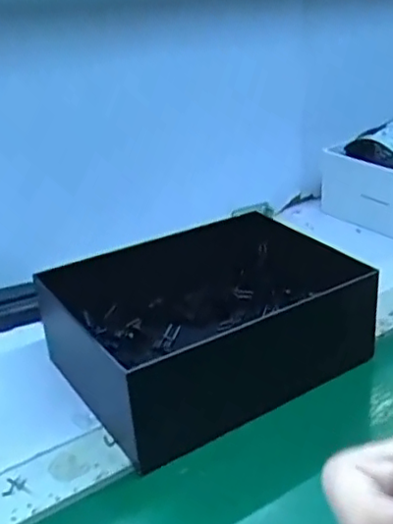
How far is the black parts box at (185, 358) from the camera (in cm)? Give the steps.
Edge pixels: (90, 408), (374, 267)
True size ≈ 27.5 cm
Size in pixels = √((374 - 90)² + (408 - 267)²) = 317 px
Focal length ≈ 630 px
Distance = focal length · true size / size in pixels = 630 · 27.5 / 317 = 54.7 cm
